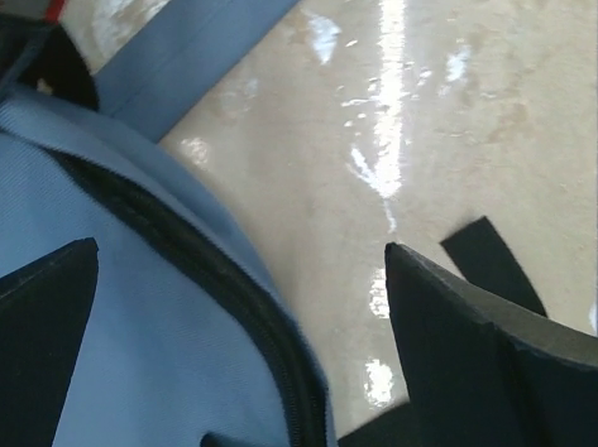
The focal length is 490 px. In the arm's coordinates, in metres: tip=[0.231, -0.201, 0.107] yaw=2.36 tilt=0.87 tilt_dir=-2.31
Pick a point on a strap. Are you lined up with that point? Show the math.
Strap: at (216, 18)
Where the gripper would land if lowered vertically: (258, 228)
Gap right in the picture ~ -0.021 m
Gap up in the picture ~ 0.103 m
Picture right, in the arm's axes = (cos(yaw), sin(yaw)) = (cos(2.36), sin(2.36)) = (-0.710, 0.704)
Picture up, in the arm's axes = (-sin(yaw), cos(yaw)) = (-0.704, -0.710)
Move = gap right * picture right + gap up * picture up = -0.021 * (-0.710, 0.704) + 0.103 * (-0.704, -0.710) = (-0.058, -0.088) m
New position = tip + move = (0.231, -0.201) + (-0.058, -0.088) = (0.173, -0.289) m
Distance to move = sqrt((-0.058)**2 + (-0.088)**2) = 0.105 m
Lined up (within 0.02 m)? 0.105 >= 0.02, so no
